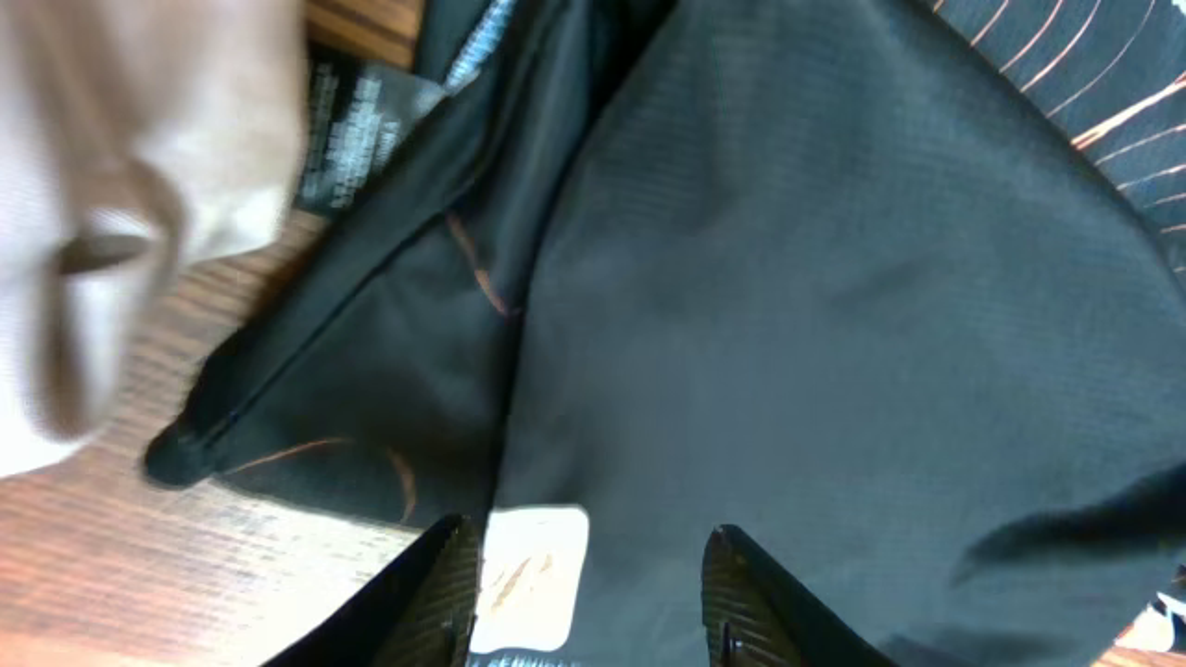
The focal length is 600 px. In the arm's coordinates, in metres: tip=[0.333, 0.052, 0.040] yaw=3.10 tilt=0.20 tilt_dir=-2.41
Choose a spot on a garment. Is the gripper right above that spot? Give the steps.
Garment: pixel (744, 280)
Going straight down, the gripper lands at: (564, 425)
Gap right in the picture ≈ 0.039 m
Gap up in the picture ≈ 0.034 m
Picture right, in the arm's axes = (cos(yaw), sin(yaw)) = (cos(3.10), sin(3.10)) = (-0.999, 0.042)
Picture up, in the arm's axes = (-sin(yaw), cos(yaw)) = (-0.042, -0.999)
Move = gap right · picture right + gap up · picture up = 0.039 · (-0.999, 0.042) + 0.034 · (-0.042, -0.999) = (-0.040, -0.032) m
Target = tip + move = (0.333, 0.052) + (-0.040, -0.032) = (0.293, 0.020) m
Distance to move = √((-0.040)² + (-0.032)²) = 0.051 m
Lined up (within 0.02 m)? 0.051 ≥ 0.02, so no
